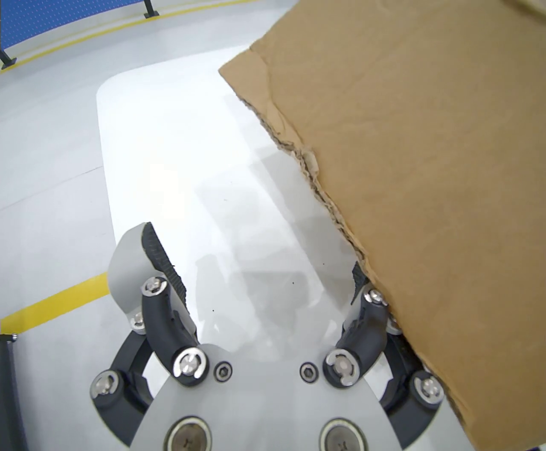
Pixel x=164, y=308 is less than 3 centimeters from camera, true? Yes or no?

No

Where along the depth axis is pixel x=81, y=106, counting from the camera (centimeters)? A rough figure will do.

Measured from the camera, pixel x=81, y=106 is 120 centimeters away.

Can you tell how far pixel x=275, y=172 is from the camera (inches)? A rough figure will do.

From where the picture was taken, pixel x=275, y=172 is about 9 inches away.

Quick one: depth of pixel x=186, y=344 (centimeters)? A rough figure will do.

The z-distance from the camera to pixel x=186, y=344 is 6 centimeters.

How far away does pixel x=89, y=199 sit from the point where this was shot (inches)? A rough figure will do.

The distance from the camera to pixel x=89, y=199 is 37 inches.

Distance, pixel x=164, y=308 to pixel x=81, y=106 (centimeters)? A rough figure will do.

The actual distance between pixel x=164, y=308 and pixel x=81, y=106 is close to 179 centimeters.

